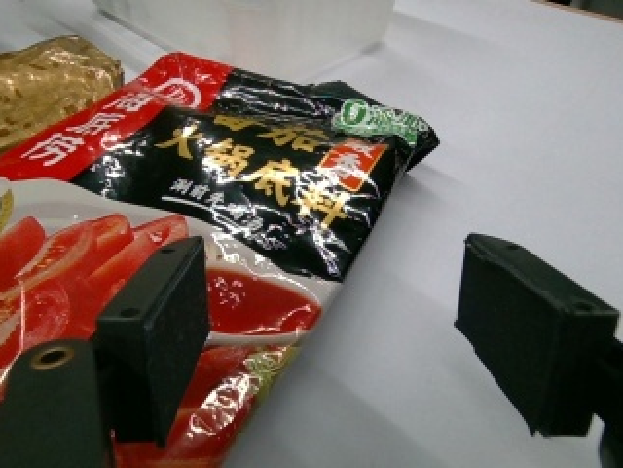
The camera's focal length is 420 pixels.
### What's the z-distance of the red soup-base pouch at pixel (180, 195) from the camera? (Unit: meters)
0.141

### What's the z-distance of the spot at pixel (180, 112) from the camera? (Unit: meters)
0.169

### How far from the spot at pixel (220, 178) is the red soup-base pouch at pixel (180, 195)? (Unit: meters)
0.015

